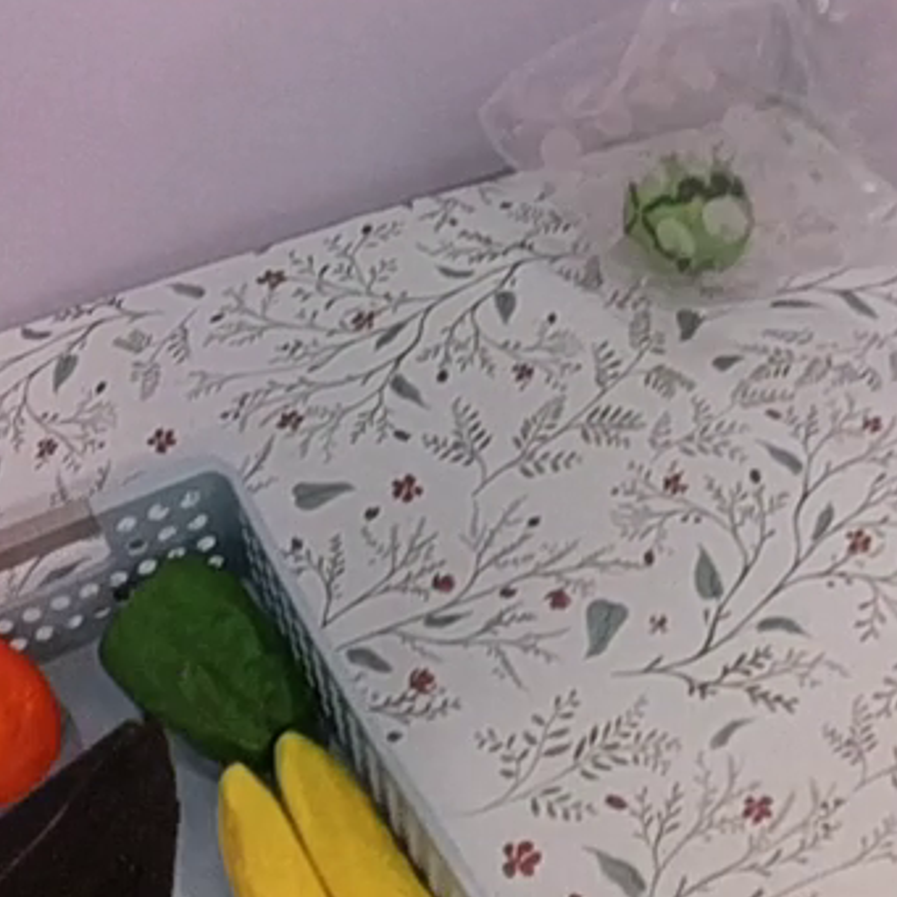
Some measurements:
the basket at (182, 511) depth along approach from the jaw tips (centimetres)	22.8
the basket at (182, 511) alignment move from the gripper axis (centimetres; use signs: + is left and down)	(15.8, 13.9)
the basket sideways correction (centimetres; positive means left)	15.8
